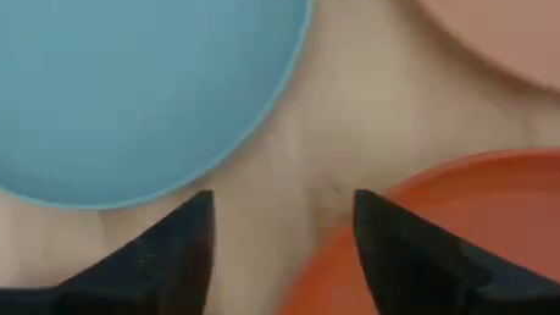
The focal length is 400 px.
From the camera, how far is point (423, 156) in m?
0.163

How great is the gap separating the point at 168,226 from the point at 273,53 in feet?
0.309

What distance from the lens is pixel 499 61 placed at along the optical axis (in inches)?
6.12

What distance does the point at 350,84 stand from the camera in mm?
163

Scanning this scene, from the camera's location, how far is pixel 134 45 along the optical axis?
16.5cm

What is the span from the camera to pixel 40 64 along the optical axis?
169mm

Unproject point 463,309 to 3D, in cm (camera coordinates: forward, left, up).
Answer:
(6.4, -2.8, -2.3)

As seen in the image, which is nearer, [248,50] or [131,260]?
[131,260]

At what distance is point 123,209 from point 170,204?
0.069 ft

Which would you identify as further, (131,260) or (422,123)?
(422,123)

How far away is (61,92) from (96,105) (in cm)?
1.8

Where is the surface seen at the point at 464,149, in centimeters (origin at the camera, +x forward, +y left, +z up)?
(16.2, -7.3, 0.3)

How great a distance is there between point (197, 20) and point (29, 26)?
0.079m

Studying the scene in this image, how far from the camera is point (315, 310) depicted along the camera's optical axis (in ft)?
0.535

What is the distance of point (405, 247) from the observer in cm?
8.0

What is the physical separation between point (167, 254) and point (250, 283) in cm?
10.6

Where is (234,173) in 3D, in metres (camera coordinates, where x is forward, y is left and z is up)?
(0.167, 0.019, -0.007)

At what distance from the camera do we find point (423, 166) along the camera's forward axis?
0.163 meters

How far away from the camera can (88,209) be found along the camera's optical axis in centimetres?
15.5

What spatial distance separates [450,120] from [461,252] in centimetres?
10.0

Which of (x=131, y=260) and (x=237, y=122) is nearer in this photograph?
(x=131, y=260)
